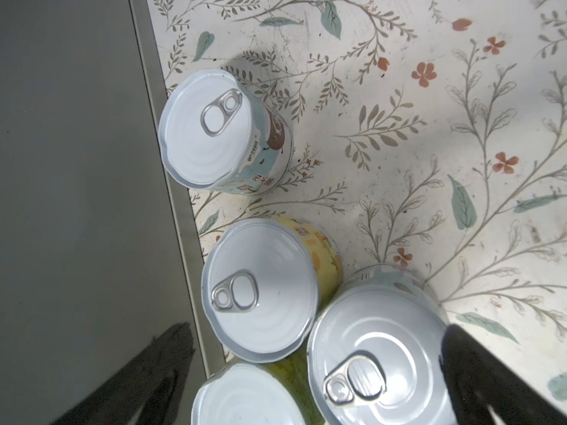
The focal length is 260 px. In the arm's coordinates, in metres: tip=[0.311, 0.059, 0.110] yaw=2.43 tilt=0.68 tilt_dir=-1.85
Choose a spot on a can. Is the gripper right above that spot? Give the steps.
Can: at (224, 137)
Going straight down, the gripper lands at: (337, 309)
Gap right in the picture ≈ -0.073 m
Gap up in the picture ≈ 0.093 m
Picture right, in the arm's axes = (cos(yaw), sin(yaw)) = (cos(2.43), sin(2.43)) = (-0.757, 0.653)
Picture up, in the arm's axes = (-sin(yaw), cos(yaw)) = (-0.653, -0.757)
Move = gap right × picture right + gap up × picture up = -0.073 × (-0.757, 0.653) + 0.093 × (-0.653, -0.757) = (-0.005, -0.118) m
Target = tip + move = (0.311, 0.059) + (-0.005, -0.118) = (0.306, -0.059) m
Length of the move = √((-0.005)² + (-0.118)²) = 0.118 m
Lined up (within 0.02 m)? 0.118 ≥ 0.02, so no
